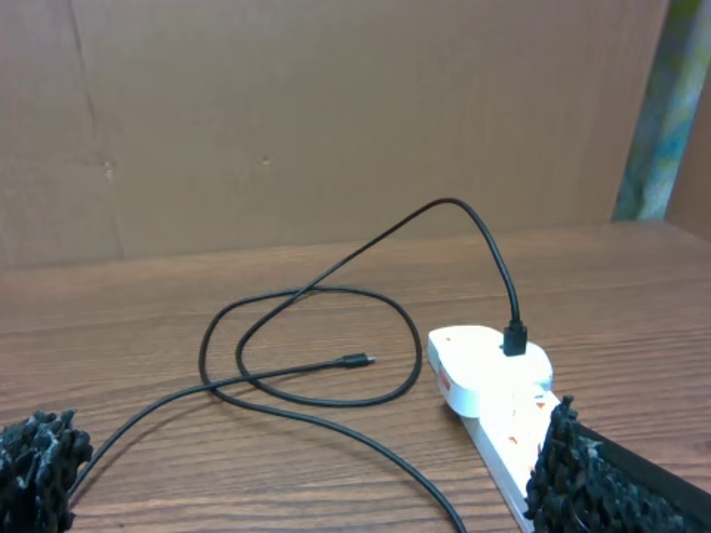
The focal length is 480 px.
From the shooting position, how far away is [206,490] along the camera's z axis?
0.953ft

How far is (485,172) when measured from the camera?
634 millimetres

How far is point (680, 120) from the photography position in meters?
0.651

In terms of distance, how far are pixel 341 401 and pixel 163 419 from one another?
133 mm

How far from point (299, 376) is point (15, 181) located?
1.422 ft

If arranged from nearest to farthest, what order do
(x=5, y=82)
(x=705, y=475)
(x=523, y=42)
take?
(x=705, y=475) < (x=5, y=82) < (x=523, y=42)

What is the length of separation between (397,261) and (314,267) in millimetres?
99

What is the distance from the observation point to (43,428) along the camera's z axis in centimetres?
8.0

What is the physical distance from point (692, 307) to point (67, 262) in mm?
696

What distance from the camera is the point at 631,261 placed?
579 millimetres

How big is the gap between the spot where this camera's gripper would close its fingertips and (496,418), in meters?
0.245

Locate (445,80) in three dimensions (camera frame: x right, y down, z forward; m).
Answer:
(0.104, -0.219, 0.576)

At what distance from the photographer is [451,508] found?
0.917 ft

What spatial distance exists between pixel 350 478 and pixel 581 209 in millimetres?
531

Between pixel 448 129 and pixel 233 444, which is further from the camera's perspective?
pixel 448 129

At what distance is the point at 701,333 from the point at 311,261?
15.14 inches

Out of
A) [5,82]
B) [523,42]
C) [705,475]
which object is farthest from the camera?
[523,42]

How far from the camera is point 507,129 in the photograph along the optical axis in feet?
2.018

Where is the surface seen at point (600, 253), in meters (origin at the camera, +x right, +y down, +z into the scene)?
(0.290, -0.015, 0.600)

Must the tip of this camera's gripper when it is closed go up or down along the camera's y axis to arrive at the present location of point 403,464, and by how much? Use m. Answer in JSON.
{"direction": "down", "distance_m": 0.090}

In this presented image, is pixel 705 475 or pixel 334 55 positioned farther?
pixel 334 55

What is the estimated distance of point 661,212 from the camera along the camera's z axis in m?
0.704

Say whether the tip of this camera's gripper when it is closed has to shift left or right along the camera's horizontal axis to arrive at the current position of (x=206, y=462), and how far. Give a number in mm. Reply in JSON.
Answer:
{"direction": "left", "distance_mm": 89}

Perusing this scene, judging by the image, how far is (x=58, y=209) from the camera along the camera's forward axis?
557 mm

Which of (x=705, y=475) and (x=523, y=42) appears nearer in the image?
(x=705, y=475)

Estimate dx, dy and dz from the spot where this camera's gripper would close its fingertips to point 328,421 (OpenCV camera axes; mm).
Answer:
(-10, 74, 243)

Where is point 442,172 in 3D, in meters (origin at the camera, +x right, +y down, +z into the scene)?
(0.108, -0.120, 0.623)
